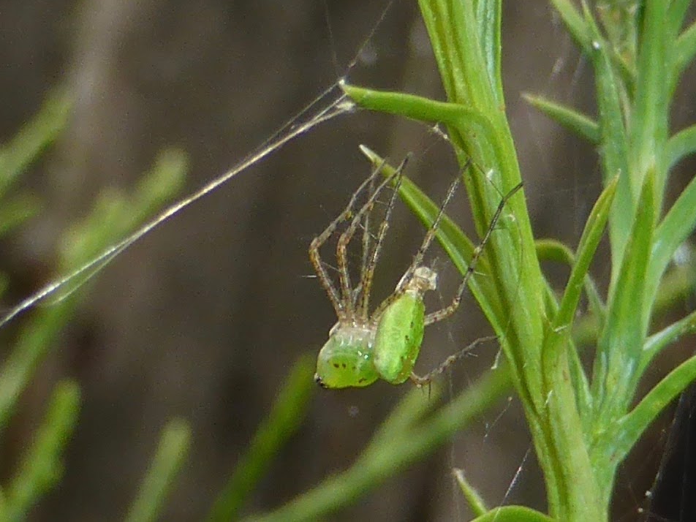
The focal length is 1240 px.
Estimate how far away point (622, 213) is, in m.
0.079
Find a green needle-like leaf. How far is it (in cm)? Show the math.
Position in the image: (626, 314)
Edges: (604, 423), (652, 170)
Span in the image = √((652 - 604)² + (423 - 170)²) = 258 px
Actual span ≈ 1.5 cm
Depth = focal length × actual span / span in the image = 1240 × 1.5 / 258 = 7.2 cm
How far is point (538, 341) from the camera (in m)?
0.070
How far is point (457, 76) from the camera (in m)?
0.069
